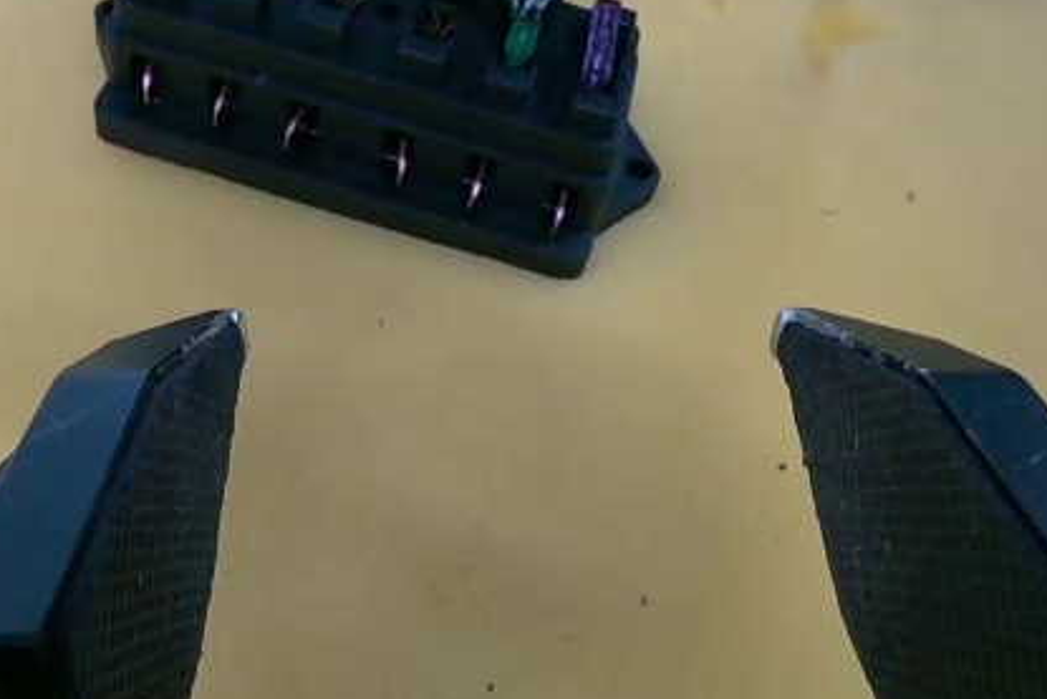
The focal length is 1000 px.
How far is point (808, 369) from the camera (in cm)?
9.5
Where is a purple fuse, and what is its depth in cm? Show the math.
Pixel: (606, 41)
Opposite edges: (595, 90), (606, 2)
Size in the image = √((606 - 595)² + (90 - 2)²) = 89 px
True size ≈ 1.5 cm
Distance from the camera = focal length × true size / size in the image = 1000 × 1.5 / 89 = 16.9 cm
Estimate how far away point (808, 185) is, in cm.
20.4
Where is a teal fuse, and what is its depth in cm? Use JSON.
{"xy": [515, 41], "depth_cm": 17.1}
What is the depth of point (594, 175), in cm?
17.1
